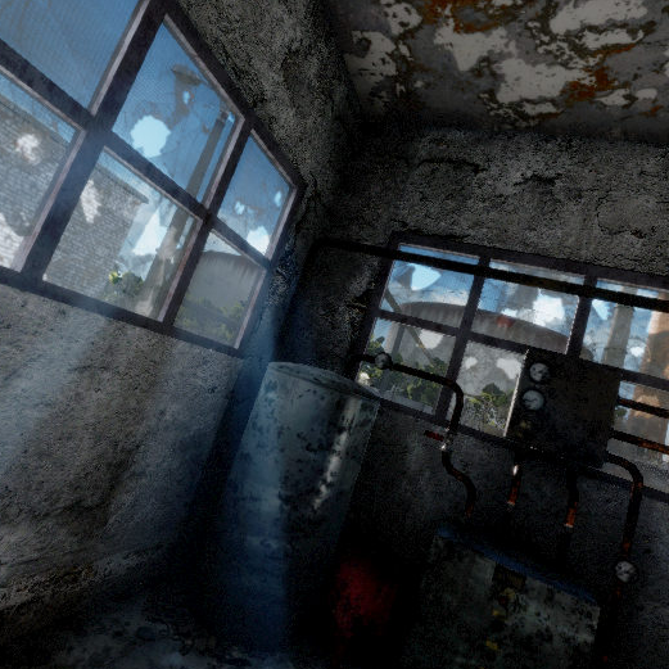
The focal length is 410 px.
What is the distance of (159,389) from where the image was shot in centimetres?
407

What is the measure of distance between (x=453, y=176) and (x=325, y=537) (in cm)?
505

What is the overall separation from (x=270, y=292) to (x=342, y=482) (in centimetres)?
249

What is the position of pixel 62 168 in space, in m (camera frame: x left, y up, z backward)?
(1.88, 1.15, -2.82)

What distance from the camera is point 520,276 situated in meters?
4.66

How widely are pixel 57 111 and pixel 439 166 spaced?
4.90 metres

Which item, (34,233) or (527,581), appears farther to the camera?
(527,581)

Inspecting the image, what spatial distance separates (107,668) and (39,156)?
92.6 ft

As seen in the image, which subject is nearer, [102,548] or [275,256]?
[102,548]

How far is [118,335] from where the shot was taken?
3476 millimetres

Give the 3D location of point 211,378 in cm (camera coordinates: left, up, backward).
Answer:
(140, -49, -474)

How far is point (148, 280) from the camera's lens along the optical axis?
34.4 ft

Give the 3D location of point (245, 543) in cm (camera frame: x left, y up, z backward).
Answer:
(88, -209, -422)

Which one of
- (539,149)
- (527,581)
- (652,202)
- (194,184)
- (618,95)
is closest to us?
(527,581)

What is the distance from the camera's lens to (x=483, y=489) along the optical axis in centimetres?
492

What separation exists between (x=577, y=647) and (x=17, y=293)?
200 inches

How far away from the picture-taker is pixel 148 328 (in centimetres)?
378

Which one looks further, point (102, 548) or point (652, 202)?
point (652, 202)

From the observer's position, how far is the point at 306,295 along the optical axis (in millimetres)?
6280

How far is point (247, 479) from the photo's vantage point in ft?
14.4

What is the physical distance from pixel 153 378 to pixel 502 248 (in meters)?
4.54

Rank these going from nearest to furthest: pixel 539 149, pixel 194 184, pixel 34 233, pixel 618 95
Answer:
1. pixel 34 233
2. pixel 618 95
3. pixel 539 149
4. pixel 194 184

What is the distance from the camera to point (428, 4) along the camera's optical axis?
4346 mm
